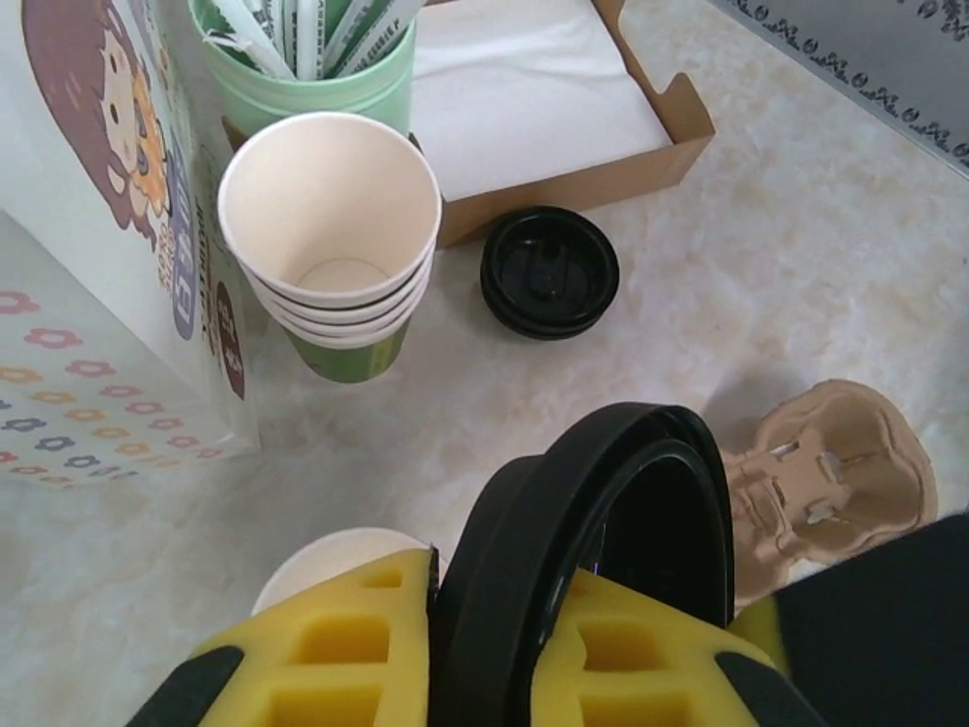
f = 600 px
A curtain drawn sideways across the camera's view hides the cup seen at (258, 99) sooner than the black lid seen at (550, 264). Was it drawn from the left or right?

Left.

If the cup seen at (258, 99) stays put and the black lid seen at (550, 264) is nudged sideways toward it, is the black lid seen at (550, 264) nudged left or right?

Left.

Was the camera aimed too far right to have the white paper bag seen at (123, 355) centred?

Yes.

